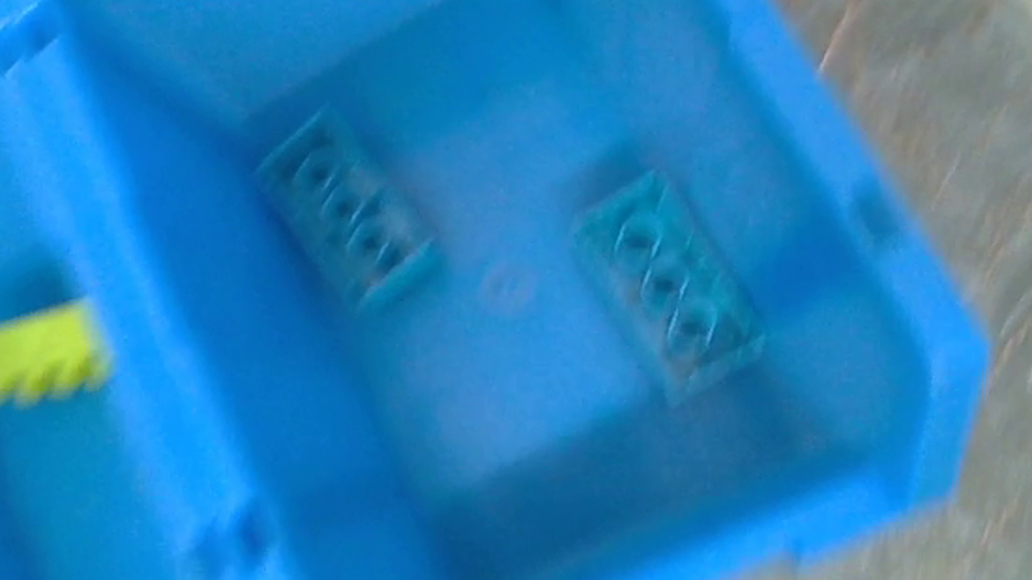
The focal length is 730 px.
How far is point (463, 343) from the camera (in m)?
0.263
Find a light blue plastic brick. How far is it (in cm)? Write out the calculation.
Pixel: (667, 283)
Opposite edges: (612, 196), (725, 375)
Size in pixels = √((725 - 612)² + (375 - 196)²) = 212 px
True size ≈ 6.8 cm
Depth = focal length · true size / size in pixels = 730 · 6.8 / 212 = 23.4 cm
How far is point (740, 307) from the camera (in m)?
0.226
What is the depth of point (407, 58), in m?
0.274
